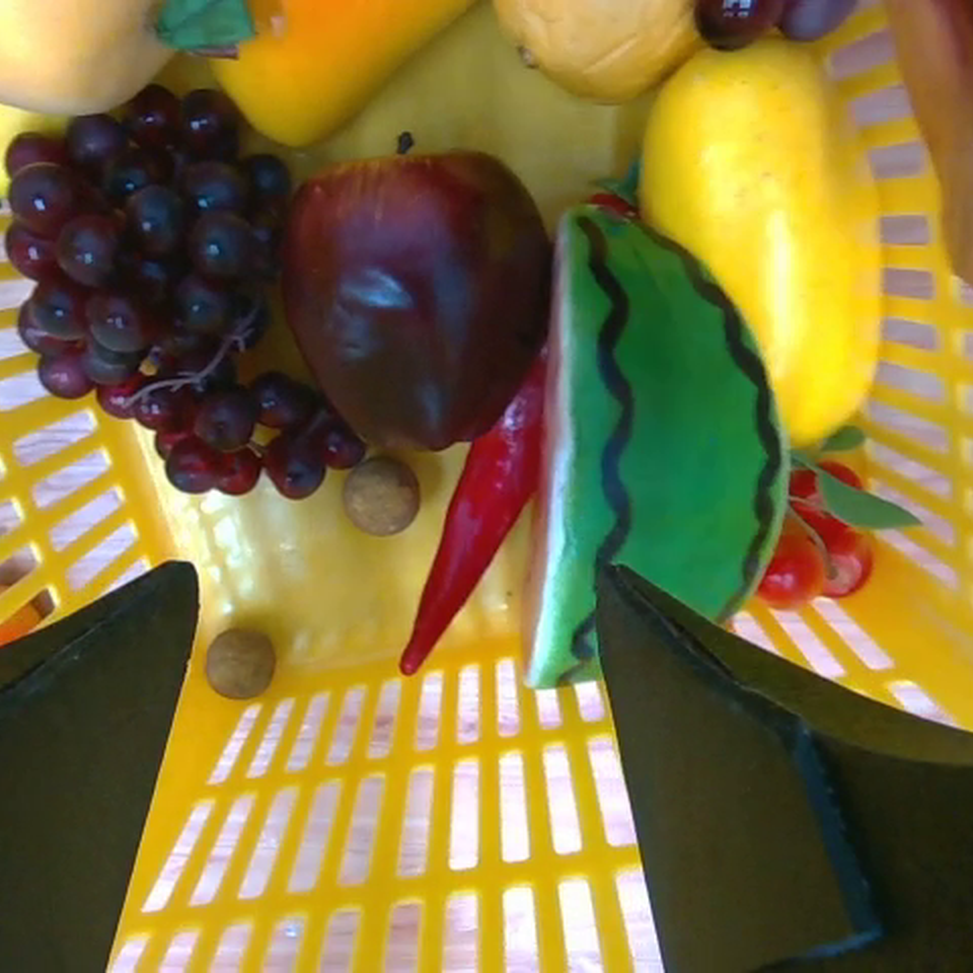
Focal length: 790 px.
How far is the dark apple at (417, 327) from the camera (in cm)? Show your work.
True size ≈ 7.7 cm
Endpoints: (417, 157), (417, 448)
Apparent size = 448 − 157 = 291 px
Depth = focal length × true size ÷ apparent size = 790 × 7.7 ÷ 291 = 20.9 cm
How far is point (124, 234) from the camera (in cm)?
20.6
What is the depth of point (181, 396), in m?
0.248
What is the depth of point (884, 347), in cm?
22.9
